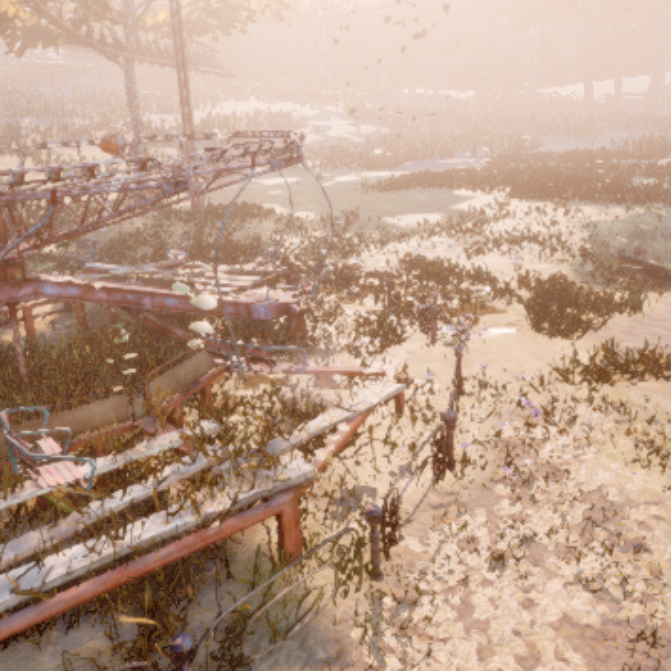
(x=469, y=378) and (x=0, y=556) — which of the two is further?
(x=469, y=378)

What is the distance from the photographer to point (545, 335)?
1174cm

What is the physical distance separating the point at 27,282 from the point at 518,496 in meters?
7.81

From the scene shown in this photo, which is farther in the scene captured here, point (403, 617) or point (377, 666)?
point (403, 617)

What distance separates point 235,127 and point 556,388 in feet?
122

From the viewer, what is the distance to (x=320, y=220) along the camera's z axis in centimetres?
2122

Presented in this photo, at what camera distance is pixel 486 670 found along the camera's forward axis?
209 inches

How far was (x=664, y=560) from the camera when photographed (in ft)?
20.4

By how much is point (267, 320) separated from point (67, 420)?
612 centimetres

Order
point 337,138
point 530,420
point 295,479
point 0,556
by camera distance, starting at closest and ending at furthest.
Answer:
point 0,556 < point 295,479 < point 530,420 < point 337,138

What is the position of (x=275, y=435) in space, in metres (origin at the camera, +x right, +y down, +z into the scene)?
(-0.86, 1.31, 8.80)

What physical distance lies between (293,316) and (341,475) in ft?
16.7

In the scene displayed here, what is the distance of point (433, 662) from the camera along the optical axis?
5.35 m

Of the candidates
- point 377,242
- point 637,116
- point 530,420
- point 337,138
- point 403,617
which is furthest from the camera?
point 637,116

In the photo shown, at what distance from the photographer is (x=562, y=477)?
7317 mm

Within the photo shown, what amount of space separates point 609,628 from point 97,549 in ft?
14.4

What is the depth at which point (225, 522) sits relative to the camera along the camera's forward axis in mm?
6020

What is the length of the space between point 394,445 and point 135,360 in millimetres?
5569

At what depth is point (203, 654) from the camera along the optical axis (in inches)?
219

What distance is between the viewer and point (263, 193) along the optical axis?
27447mm

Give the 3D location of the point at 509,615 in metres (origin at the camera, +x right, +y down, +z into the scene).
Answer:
(1.47, 2.31, 5.71)

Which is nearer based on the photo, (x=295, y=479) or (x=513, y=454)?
(x=295, y=479)

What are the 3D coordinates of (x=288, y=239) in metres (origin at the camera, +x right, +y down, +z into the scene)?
(-1.54, -3.19, 19.14)
